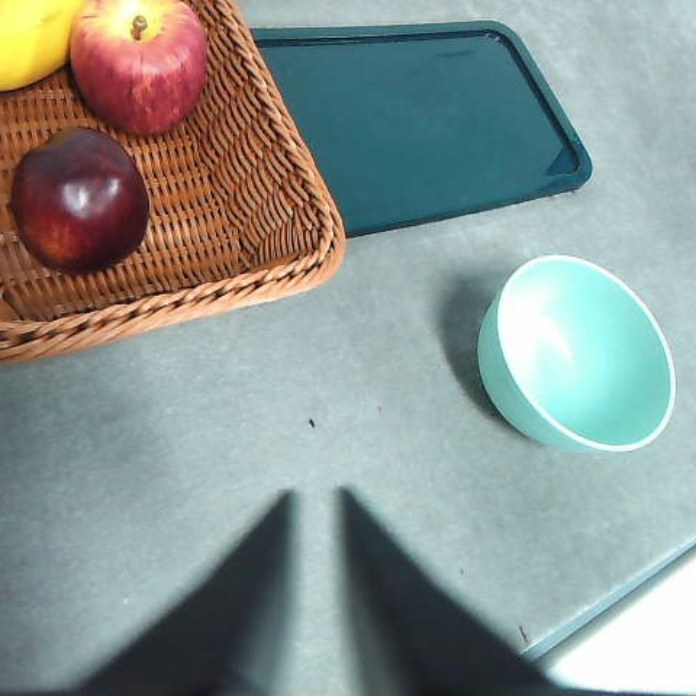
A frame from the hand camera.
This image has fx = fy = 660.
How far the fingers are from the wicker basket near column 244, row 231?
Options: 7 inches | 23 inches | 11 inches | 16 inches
11 inches
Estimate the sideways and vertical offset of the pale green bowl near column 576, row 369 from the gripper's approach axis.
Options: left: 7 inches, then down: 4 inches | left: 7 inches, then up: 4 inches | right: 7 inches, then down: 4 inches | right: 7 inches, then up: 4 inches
right: 7 inches, then down: 4 inches
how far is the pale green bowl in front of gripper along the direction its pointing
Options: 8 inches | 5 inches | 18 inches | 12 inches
12 inches
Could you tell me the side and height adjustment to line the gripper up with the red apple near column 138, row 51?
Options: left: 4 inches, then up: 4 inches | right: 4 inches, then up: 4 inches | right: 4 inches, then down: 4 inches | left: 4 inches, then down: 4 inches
left: 4 inches, then up: 4 inches
